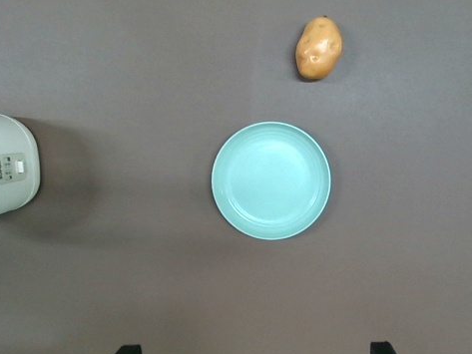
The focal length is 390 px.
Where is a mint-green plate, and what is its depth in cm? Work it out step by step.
Position in the image: (271, 179)
Endpoints: (211, 180), (330, 180)
Span in the image = 330 − 211 = 119 px
True span ≈ 19.9 cm
Depth = focal length × true span ÷ span in the image = 390 × 19.9 ÷ 119 = 65.2 cm
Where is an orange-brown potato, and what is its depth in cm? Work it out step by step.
Position in the image: (317, 48)
Endpoints: (304, 78), (333, 20)
Span in the image = √((333 − 304)² + (78 − 20)²) = 65 px
True span ≈ 9.3 cm
Depth = focal length × true span ÷ span in the image = 390 × 9.3 ÷ 65 = 55.8 cm
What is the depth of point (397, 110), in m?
0.642
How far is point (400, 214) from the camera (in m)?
0.677
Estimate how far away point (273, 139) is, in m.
0.638
